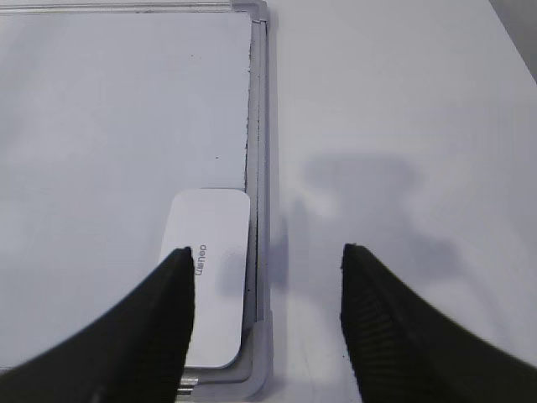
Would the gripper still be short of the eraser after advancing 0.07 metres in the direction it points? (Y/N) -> Y
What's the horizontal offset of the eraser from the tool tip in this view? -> 0.036 metres left
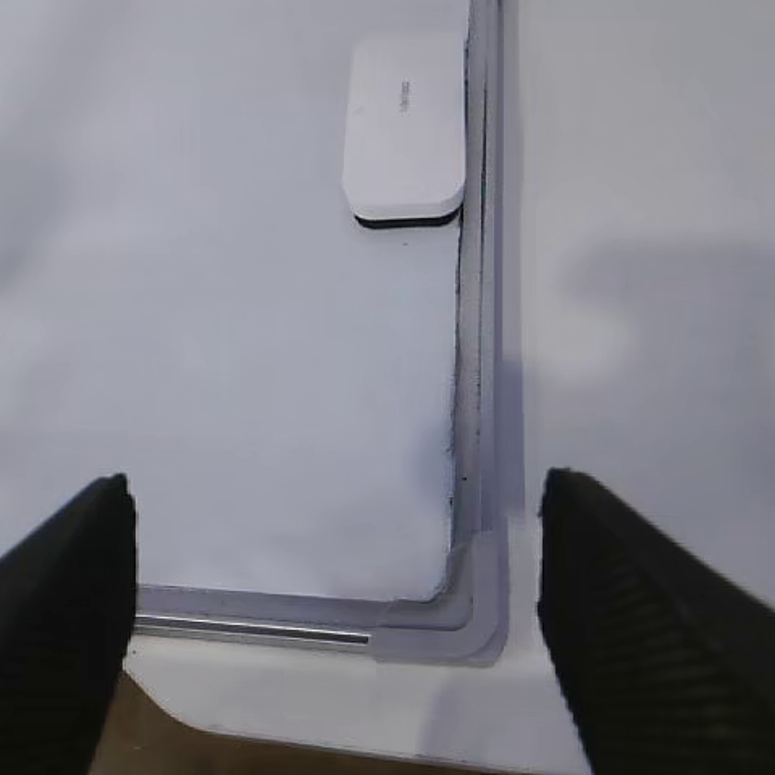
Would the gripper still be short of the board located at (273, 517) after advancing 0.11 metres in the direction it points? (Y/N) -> Y
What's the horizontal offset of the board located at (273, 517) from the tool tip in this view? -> 0.023 metres left
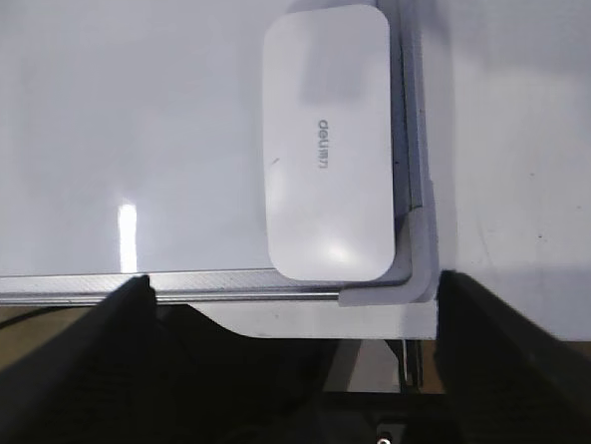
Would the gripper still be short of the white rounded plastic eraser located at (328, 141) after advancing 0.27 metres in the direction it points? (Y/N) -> N
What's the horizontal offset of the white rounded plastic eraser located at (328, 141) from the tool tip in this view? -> 0.018 metres right
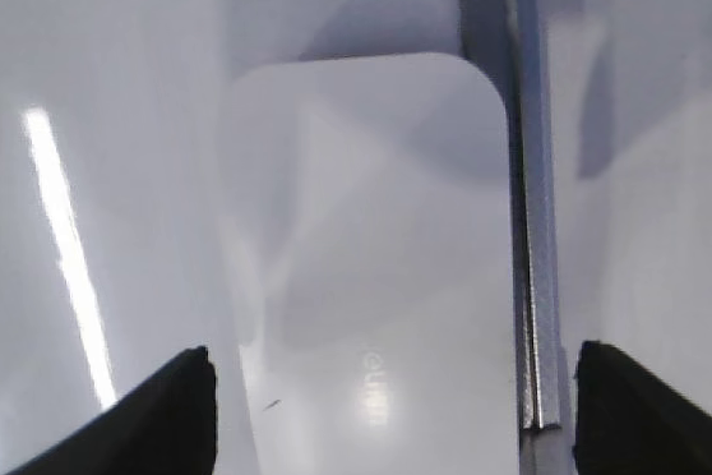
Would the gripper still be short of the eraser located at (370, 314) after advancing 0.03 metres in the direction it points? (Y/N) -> N
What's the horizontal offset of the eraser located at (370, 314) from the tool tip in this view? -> 0.004 metres left
